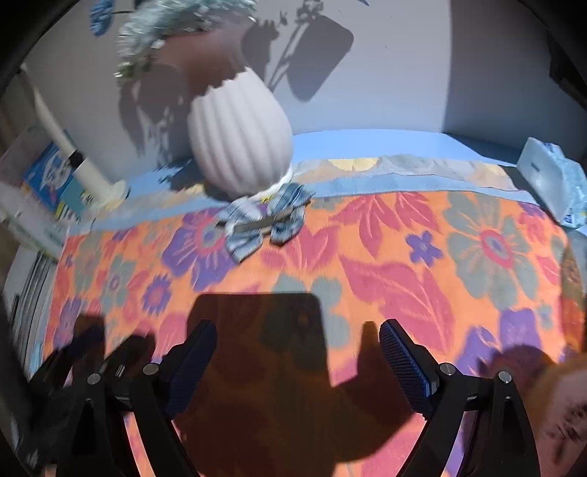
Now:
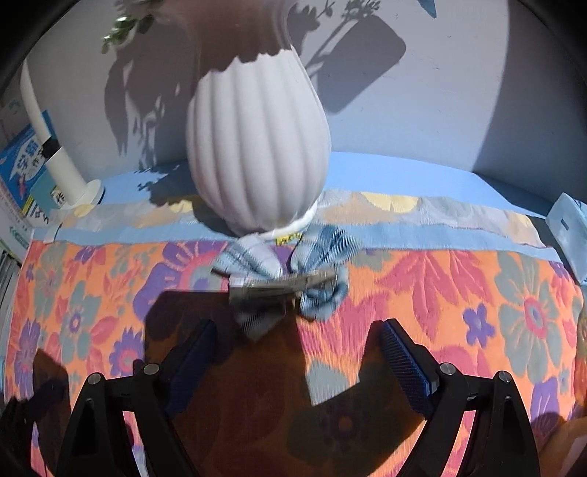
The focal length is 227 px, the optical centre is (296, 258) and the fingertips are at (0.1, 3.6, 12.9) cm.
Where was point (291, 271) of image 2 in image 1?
[267, 216]
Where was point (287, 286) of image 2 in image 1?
[261, 223]
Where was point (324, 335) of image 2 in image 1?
[289, 254]
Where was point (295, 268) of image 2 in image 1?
[269, 213]
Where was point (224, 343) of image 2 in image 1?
[223, 268]
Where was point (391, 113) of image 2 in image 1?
[354, 93]
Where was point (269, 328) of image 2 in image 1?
[250, 250]
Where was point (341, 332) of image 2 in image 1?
[301, 253]
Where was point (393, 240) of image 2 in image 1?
[346, 189]
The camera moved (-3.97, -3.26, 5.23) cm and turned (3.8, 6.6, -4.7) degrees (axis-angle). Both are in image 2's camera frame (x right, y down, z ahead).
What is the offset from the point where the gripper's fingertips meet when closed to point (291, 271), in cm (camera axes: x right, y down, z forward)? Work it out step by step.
Same point in image 1: (267, 216)
Lens distortion: small
With the camera's turn undone = (267, 216) rotated by (-3.8, -6.6, 4.7) degrees = (243, 227)
Parallax in x = 243 − 291 = -48 px
Pixels from centre = 243 − 296 = -53 px
Depth = (focal length × move right − pixels from centre × move ahead) / parallax = (227 × (-3.97) − (-53) × 5.23) / (-48) = (-901.19 − (-277.19)) / (-48) = -624 / (-48) = 13.0 cm
Right of the camera = (x − centre x) × depth / focal length = (291 − 296) × 13.0 / 227 = -0.3 cm
Down from the camera = (y − centre y) × depth / focal length = (271 − 258) × 13.0 / 227 = 0.7 cm
From the fingertips = (right, down, depth) − fingertips = (-0.3, 0.7, 13.0) − (0.1, 3.6, 12.9) = (-0.4, -2.9, 0.1) cm
If I closed now, would that point be between the fingertips? no
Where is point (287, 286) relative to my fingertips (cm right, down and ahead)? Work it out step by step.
Same point in image 1: (261, 223)
Lens distortion: small
With the camera's turn undone = (261, 223) rotated by (-3.8, -6.6, 4.7) degrees = (237, 234)
Parallax in y = 234 − 286 = -52 px
Pixels from centre = 234 − 258 = -24 px
Depth = (focal length × move down − pixels from centre × move ahead) / parallax = (227 × (-3.26) − (-24) × 5.23) / (-52) = (-740.02 − (-125.52)) / (-52) = -614.5 / (-52) = 11.8 cm
Right of the camera = (x − centre x) × depth / focal length = (287 − 296) × 11.8 / 227 = -0.5 cm
Down from the camera = (y − centre y) × depth / focal length = (286 − 258) × 11.8 / 227 = 1.5 cm
From the fingertips = (right, down, depth) − fingertips = (-0.5, 1.5, 11.8) − (0.1, 3.6, 12.9) = (-0.6, -2.1, -1.1) cm
If I closed now, would that point be between the fingertips? no
